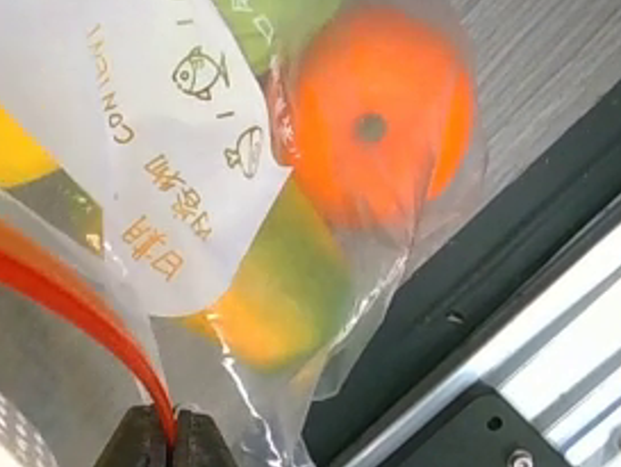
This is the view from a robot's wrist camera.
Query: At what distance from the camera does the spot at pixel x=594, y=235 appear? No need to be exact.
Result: 379 millimeters
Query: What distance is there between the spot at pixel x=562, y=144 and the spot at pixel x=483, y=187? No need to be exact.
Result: 40 millimeters
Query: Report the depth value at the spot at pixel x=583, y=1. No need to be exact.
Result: 352 millimeters
